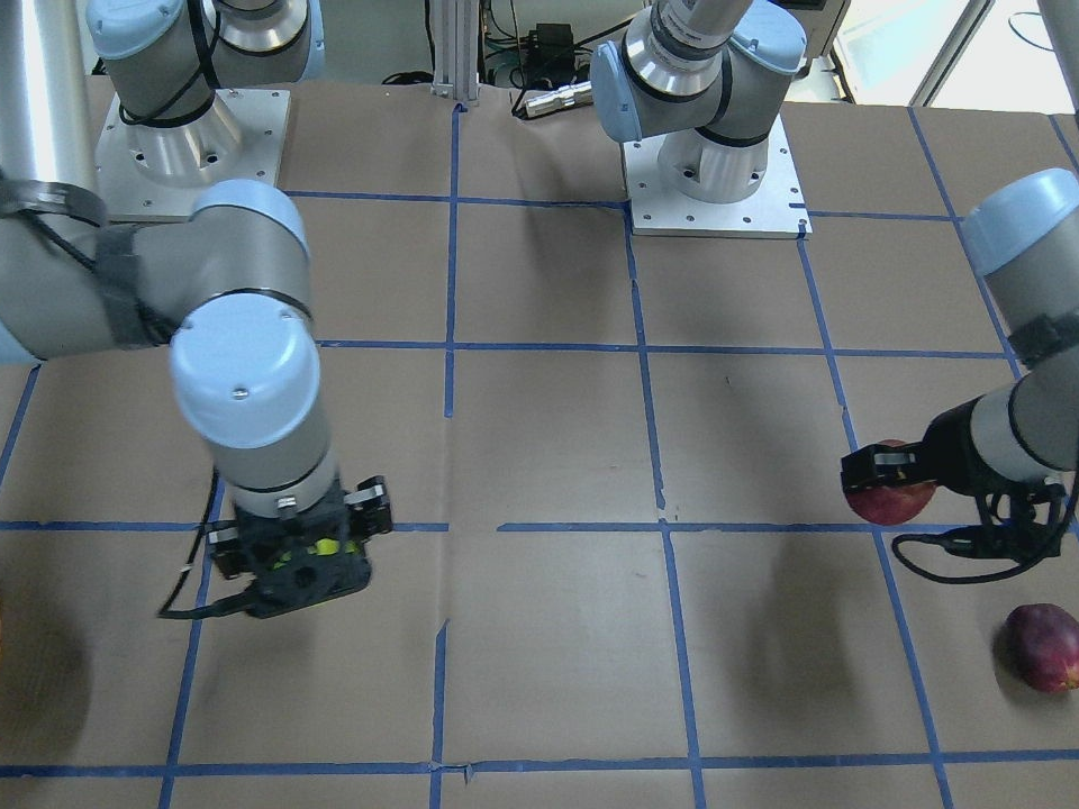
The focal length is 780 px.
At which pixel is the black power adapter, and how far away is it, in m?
(550, 47), 2.219 m
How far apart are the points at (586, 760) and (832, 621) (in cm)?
30.0
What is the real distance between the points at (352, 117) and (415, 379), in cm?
46.7
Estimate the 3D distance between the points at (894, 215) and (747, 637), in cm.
67.3
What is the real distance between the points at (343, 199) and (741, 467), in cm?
64.1
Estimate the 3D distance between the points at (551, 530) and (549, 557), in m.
0.03
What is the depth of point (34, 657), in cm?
76.9
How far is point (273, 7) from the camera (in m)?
0.85
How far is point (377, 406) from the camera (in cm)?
93.1
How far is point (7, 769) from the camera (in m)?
0.72
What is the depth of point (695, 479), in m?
0.90
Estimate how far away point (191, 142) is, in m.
1.03
